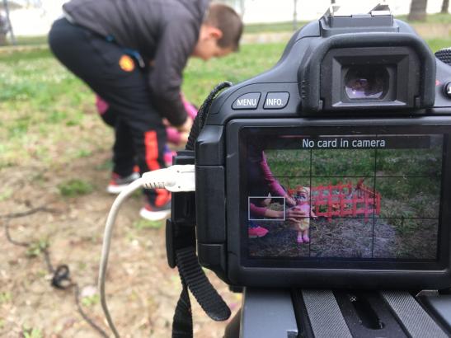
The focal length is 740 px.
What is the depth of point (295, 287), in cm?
26.3
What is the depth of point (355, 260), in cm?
25.6
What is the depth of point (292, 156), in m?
0.250
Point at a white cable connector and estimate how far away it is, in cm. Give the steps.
Position in the image: (171, 179)
Edge pixels: (142, 180), (194, 177)
Size in the image = √((194 − 142)² + (180 − 177)²) = 52 px
Physical size ≈ 1.9 cm
Depth = focal length × physical size ÷ size in the image = 740 × 1.9 ÷ 52 = 27.0 cm
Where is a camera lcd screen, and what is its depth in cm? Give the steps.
Position in the image: (342, 194)
Edge pixels: (241, 193), (441, 196)
Size in the image = √((441 − 241)² + (196 − 193)²) = 200 px
Physical size ≈ 6.8 cm
Depth = focal length × physical size ÷ size in the image = 740 × 6.8 ÷ 200 = 25.2 cm
